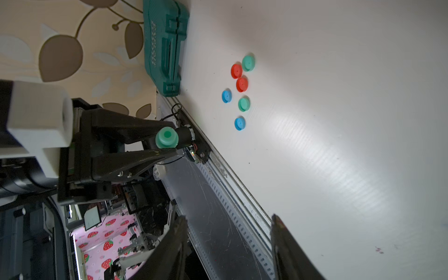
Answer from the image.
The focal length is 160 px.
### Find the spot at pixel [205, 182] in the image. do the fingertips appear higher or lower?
lower

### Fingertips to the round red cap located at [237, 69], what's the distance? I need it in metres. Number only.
0.270

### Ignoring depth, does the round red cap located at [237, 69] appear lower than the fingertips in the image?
no

